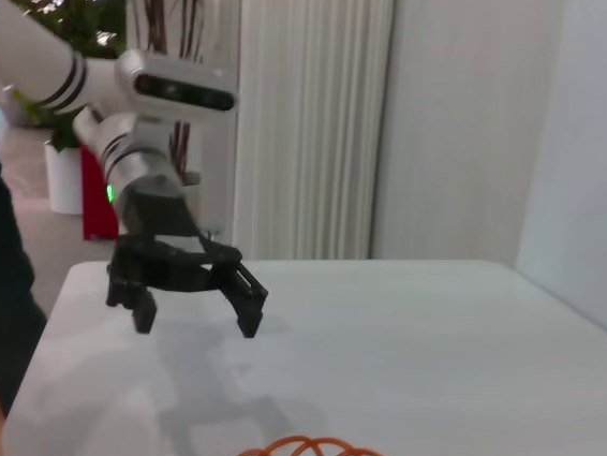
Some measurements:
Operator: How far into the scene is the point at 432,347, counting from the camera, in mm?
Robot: 645
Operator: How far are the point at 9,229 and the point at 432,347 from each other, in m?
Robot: 0.959
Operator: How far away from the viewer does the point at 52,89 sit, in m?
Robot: 0.526
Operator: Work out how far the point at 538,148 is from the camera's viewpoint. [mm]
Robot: 839
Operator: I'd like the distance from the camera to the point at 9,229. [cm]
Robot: 128.4
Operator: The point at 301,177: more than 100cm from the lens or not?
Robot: yes
